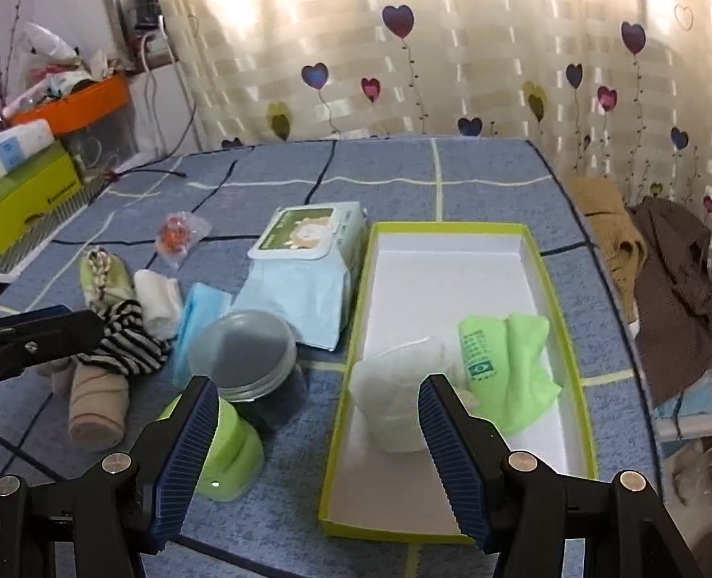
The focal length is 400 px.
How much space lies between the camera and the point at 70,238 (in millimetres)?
517

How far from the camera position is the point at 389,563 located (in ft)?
0.608

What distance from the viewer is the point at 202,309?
29.4 centimetres

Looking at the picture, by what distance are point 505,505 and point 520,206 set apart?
42.9 centimetres

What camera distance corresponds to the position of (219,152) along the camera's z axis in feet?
2.289

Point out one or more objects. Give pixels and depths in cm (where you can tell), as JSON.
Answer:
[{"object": "green cloth", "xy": [508, 357], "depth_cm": 27.3}, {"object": "tray", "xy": [448, 527]}, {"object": "white cloth", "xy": [397, 402], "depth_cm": 21.9}]

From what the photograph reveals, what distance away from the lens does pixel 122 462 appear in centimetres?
6.9

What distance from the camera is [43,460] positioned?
23.4cm

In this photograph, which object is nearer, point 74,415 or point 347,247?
point 74,415

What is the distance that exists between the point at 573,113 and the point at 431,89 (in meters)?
0.270

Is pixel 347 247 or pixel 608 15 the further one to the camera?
pixel 608 15

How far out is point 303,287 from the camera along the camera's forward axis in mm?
286

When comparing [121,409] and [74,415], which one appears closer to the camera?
[74,415]

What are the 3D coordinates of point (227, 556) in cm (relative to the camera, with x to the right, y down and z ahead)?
(-7.2, 16.1, 19.1)

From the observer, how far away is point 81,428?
8.84 inches

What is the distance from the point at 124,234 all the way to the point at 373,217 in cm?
35.3

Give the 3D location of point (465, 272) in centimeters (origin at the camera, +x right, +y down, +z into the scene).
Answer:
(10.3, -1.5, 36.8)

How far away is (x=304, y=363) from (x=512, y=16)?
0.645m
